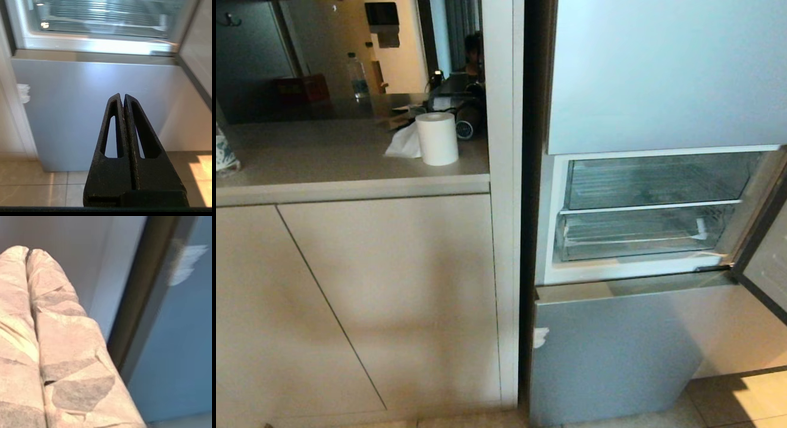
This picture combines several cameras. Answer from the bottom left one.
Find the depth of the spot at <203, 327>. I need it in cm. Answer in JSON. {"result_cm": 101.5}
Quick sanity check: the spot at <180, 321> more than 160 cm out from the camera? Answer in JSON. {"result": false}
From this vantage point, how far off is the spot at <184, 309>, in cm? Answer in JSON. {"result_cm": 93.2}
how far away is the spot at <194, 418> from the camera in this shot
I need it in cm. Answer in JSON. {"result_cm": 141.2}
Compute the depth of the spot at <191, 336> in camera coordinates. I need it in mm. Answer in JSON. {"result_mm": 1028}
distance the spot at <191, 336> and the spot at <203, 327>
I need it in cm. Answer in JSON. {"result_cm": 3.3}
